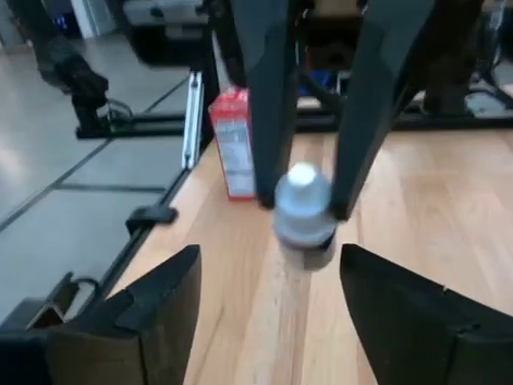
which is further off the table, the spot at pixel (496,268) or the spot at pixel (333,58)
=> The spot at pixel (333,58).
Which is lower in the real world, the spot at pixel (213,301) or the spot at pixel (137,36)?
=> The spot at pixel (213,301).
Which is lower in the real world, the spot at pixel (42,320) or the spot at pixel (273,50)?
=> The spot at pixel (42,320).
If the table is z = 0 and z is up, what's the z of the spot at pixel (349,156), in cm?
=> 20.2 centimetres.
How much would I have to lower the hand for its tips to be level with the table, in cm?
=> 16.7 centimetres.
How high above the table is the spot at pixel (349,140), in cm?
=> 20.5 centimetres.
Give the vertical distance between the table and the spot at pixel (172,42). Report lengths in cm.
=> 21.6 centimetres.
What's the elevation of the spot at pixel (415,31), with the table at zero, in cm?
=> 22.4 centimetres.
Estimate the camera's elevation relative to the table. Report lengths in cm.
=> 24.5 centimetres.
